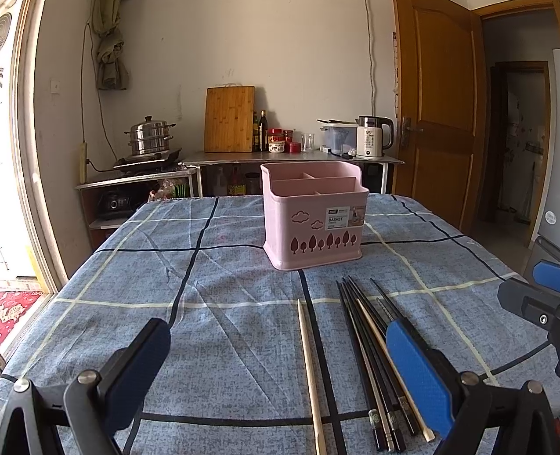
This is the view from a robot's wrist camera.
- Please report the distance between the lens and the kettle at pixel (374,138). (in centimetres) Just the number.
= 132.1
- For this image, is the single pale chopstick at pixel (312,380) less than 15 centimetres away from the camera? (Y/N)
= N
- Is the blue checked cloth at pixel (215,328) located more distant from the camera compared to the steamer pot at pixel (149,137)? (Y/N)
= N
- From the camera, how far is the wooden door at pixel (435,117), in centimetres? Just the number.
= 138.8
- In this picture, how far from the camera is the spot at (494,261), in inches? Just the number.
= 14.9
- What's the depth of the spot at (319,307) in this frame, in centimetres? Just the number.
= 30.7
